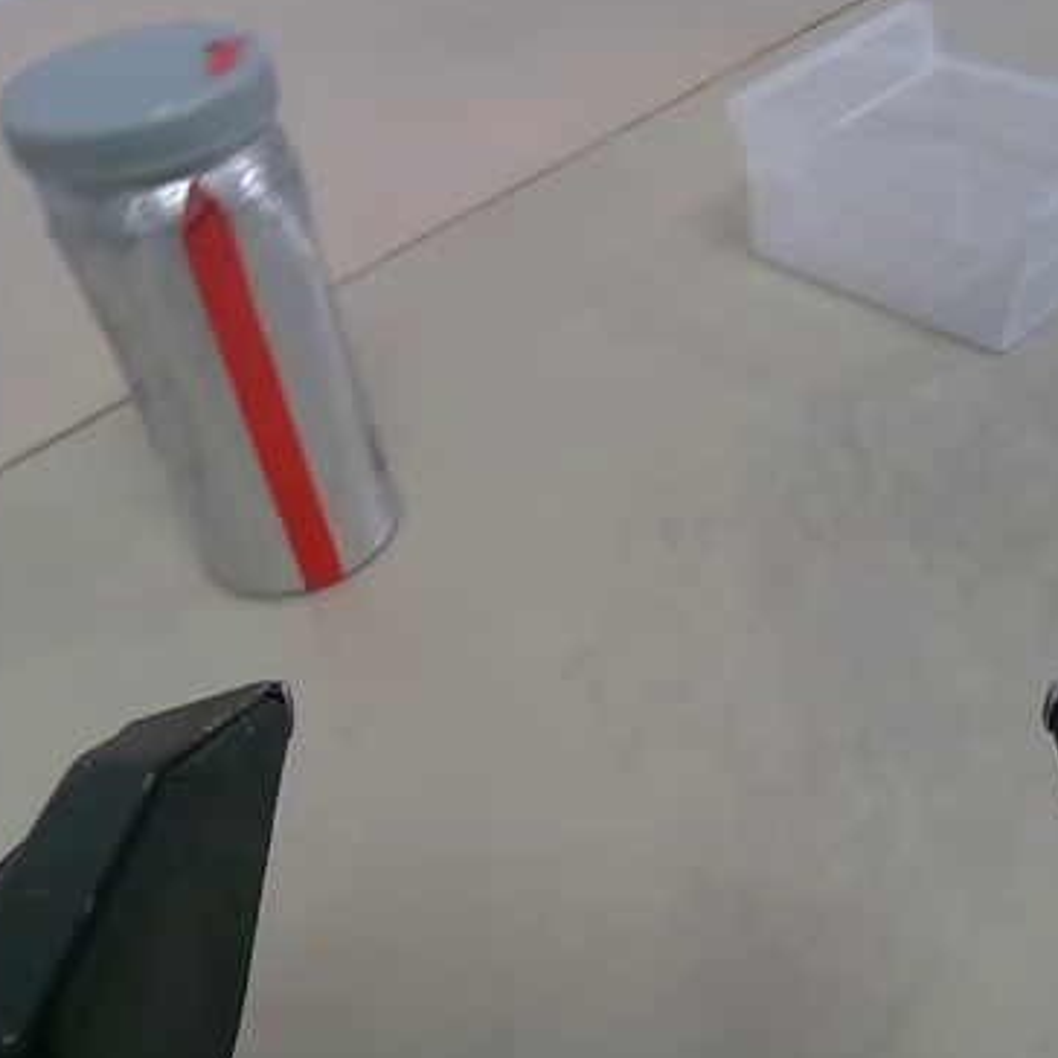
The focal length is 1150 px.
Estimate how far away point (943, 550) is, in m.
0.25
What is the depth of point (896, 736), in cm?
21.6
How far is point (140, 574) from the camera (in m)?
0.27
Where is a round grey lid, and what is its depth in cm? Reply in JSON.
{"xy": [132, 106], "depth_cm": 19.4}
